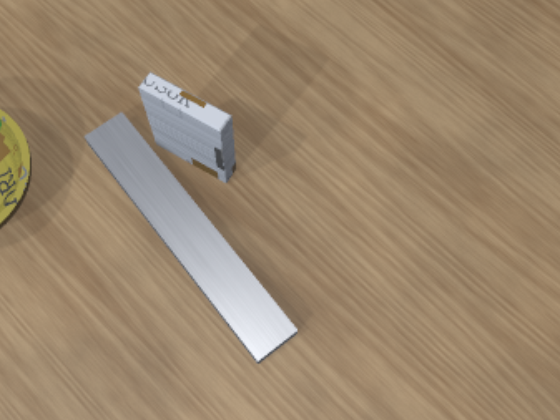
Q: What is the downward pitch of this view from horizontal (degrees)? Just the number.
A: 68
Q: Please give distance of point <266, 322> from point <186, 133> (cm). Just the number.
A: 9.6
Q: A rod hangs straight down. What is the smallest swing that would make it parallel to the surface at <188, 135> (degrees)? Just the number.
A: 0
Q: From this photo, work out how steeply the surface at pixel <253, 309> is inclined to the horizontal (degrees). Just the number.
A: 0
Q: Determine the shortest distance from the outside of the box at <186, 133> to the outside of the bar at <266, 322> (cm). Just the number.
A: 0.5
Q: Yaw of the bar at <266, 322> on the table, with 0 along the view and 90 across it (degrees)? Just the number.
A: 43
